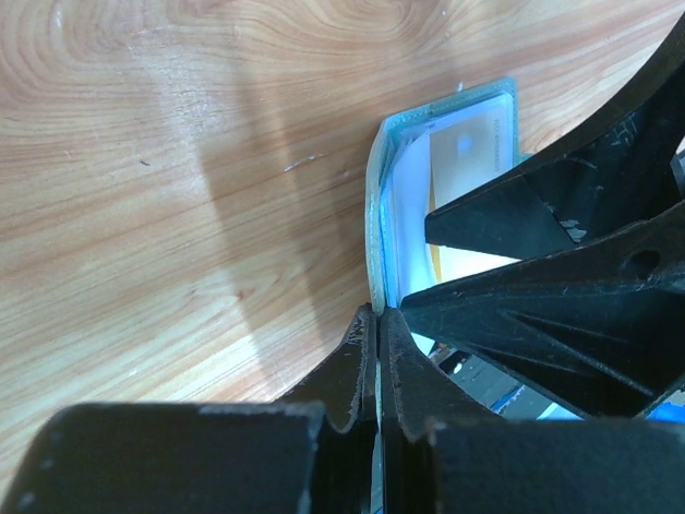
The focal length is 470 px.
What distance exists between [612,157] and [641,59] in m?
0.203

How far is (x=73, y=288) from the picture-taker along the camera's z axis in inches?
5.54

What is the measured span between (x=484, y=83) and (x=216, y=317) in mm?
155

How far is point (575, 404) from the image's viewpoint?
14.3cm

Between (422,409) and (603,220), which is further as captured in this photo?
(603,220)

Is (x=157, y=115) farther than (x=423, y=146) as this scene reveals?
No

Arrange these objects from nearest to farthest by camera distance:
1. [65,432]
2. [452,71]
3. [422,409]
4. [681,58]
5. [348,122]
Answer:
[65,432]
[422,409]
[681,58]
[348,122]
[452,71]

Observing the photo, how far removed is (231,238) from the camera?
164 millimetres

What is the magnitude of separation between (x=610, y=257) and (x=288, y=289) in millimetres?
114

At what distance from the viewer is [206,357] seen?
0.174m

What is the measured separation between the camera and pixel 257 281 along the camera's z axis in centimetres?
17.6

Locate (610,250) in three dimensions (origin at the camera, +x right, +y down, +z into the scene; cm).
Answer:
(6.8, -0.2, 11.4)

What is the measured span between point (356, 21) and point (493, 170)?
9.6 cm

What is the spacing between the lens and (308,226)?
0.594ft

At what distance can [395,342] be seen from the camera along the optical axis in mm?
111

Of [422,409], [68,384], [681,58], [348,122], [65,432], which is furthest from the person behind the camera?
[348,122]

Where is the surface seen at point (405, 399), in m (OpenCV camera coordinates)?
(0.011, 0.024, 0.079)

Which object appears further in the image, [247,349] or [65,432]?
[247,349]

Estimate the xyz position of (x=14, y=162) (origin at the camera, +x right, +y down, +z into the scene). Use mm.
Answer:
(-81, -24, 124)

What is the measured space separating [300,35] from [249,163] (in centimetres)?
4.5

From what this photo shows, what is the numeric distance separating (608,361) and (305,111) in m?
0.126

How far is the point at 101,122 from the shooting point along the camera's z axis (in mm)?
132

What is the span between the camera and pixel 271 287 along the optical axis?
18.0 cm
